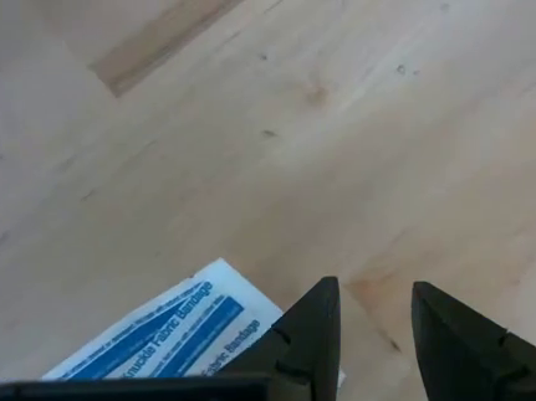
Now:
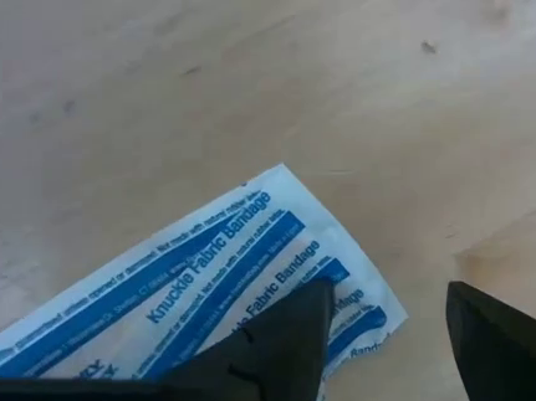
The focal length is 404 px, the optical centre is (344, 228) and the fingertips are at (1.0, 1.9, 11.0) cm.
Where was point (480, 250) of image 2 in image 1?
[365, 273]
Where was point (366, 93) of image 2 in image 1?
[231, 176]
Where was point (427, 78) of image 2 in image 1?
[276, 155]
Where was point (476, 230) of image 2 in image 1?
[357, 256]
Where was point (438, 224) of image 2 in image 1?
[323, 261]
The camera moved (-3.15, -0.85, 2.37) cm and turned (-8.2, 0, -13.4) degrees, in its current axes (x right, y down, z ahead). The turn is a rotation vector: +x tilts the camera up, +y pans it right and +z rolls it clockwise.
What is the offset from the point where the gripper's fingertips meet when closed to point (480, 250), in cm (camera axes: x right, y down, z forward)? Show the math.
In image 1: (365, 273)
Lens distortion: small
Corrected for the turn = (365, 273) rotated by (8.2, 0, 13.4) degrees = (361, 219)
Shift in x = 361 - 480 = -119 px
Pixels from centre = 361 - 344 = 17 px
Depth = (focal length * move right - pixels from centre * move ahead) / shift = (404 * (-3.15) - 17 * 2.37) / (-119) = (-1272.6 - 40.29) / (-119) = -1312.89 / (-119) = 11.0 cm
Right of the camera = (x - centre x) * depth / focal length = (480 - 344) * 11.0 / 404 = 3.7 cm
Down from the camera = (y - centre y) * depth / focal length = (250 - 228) * 11.0 / 404 = 0.6 cm
Offset = (right, down, depth) - fingertips = (3.7, 0.6, 11.0) - (1.0, 1.9, 11.0) = (2.7, -1.3, 0.0) cm
If I closed now, would that point be between the fingertips? maybe
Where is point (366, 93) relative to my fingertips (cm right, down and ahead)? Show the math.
In image 1: (231, 176)
Lens distortion: small
Corrected for the turn = (231, 176) rotated by (8.2, 0, 13.4) degrees = (250, 90)
Shift in x = 250 - 366 = -116 px
Pixels from centre = 250 - 344 = -94 px
Depth = (focal length * move right - pixels from centre * move ahead) / shift = (404 * (-3.15) - (-94) * 2.37) / (-116) = (-1272.6 - (-222.78)) / (-116) = -1049.82 / (-116) = 9.1 cm
Right of the camera = (x - centre x) * depth / focal length = (366 - 344) * 9.1 / 404 = 0.5 cm
Down from the camera = (y - centre y) * depth / focal length = (93 - 228) * 9.1 / 404 = -3.0 cm
Offset = (right, down, depth) - fingertips = (0.5, -3.0, 9.1) - (1.0, 1.9, 11.0) = (-0.5, -4.9, -1.9) cm
If I closed now, would that point be between the fingertips? no
